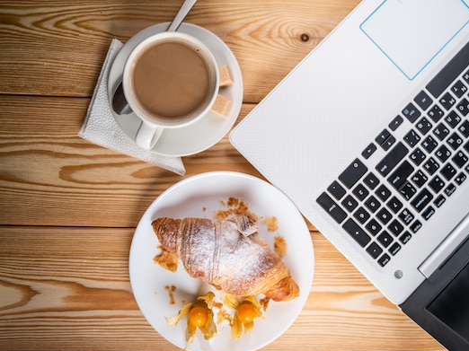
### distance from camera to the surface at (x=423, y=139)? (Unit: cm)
76.6 cm

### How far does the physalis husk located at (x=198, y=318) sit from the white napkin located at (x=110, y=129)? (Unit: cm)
23.8 cm

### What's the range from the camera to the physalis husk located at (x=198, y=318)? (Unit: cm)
81.6 cm

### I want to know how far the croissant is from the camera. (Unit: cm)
80.6 cm

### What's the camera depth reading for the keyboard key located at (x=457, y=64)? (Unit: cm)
77.0 cm

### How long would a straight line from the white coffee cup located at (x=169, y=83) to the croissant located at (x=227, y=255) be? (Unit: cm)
20.2 cm

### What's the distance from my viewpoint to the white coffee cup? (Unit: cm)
80.6 cm

